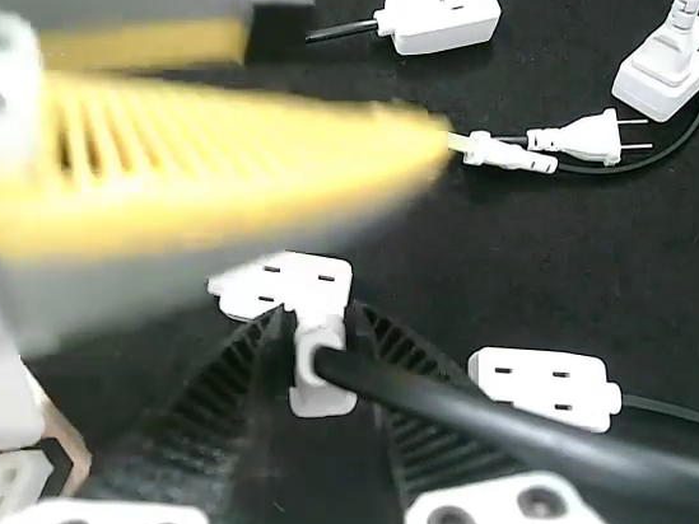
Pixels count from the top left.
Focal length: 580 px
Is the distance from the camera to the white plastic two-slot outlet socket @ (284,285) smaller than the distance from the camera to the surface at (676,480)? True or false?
false
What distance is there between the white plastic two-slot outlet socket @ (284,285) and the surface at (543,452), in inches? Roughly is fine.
6
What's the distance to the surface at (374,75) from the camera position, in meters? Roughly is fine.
0.28
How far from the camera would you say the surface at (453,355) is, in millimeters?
235
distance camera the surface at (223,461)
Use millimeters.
88
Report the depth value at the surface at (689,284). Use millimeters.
242
